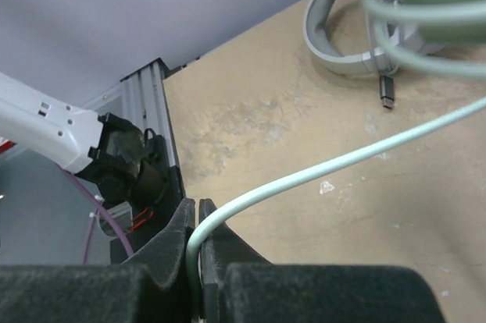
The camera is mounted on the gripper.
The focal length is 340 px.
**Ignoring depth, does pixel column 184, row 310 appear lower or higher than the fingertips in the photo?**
lower

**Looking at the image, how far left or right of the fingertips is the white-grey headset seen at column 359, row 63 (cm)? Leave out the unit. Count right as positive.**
+19.3

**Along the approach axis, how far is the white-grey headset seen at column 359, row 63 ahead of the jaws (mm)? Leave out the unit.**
273

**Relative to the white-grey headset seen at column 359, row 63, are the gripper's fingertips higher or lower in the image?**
lower

